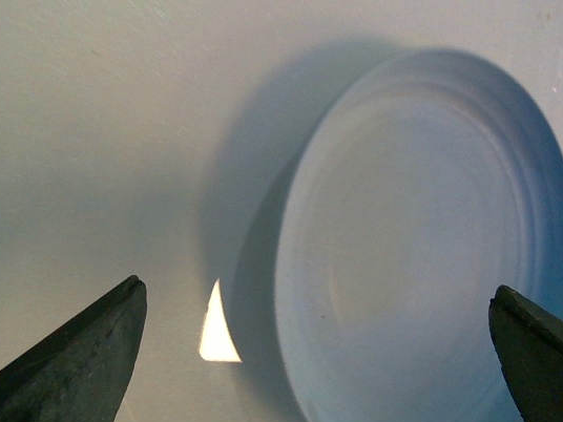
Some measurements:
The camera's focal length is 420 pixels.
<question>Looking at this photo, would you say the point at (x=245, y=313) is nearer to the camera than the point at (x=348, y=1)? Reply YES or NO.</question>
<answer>YES.</answer>
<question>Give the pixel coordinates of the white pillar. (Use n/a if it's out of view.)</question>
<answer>n/a</answer>
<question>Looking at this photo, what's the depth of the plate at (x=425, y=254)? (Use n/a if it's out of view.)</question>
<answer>Approx. 22.2 centimeters.</answer>
